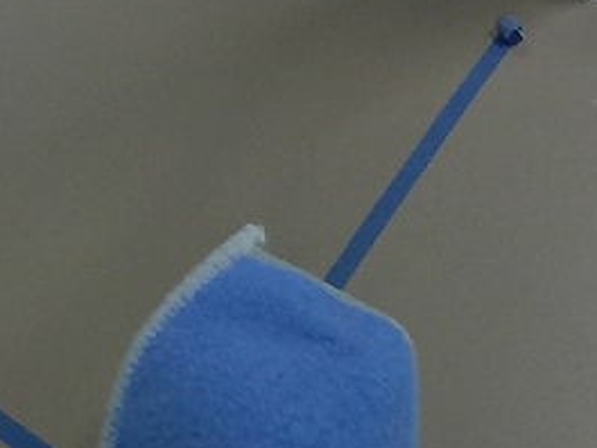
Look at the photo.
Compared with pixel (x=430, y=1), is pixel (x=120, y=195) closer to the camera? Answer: yes
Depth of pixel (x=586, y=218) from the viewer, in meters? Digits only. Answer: 0.519
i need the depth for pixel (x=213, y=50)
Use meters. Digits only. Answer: 0.556
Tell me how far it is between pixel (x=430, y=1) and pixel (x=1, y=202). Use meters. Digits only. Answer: 0.261
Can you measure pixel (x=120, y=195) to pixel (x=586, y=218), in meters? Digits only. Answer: 0.226
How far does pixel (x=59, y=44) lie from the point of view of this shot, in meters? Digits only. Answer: 0.549
